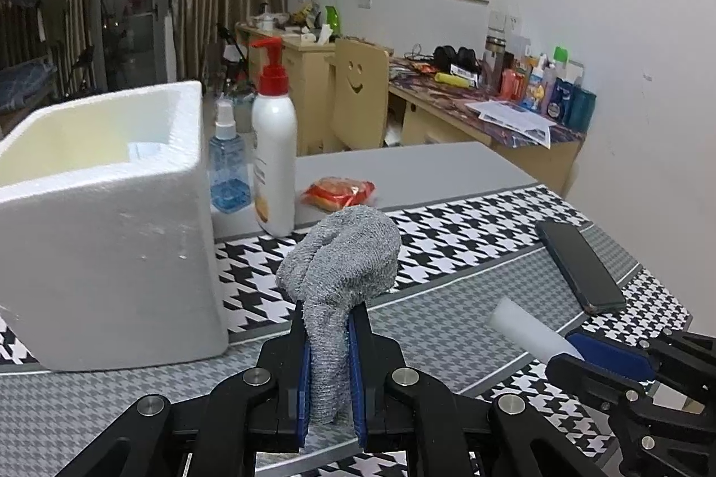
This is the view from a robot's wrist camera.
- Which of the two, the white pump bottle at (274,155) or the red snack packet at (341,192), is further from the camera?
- the red snack packet
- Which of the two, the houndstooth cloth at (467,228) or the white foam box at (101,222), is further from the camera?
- the houndstooth cloth
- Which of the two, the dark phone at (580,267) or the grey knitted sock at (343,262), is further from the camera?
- the dark phone
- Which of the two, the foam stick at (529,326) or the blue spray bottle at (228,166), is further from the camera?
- the blue spray bottle
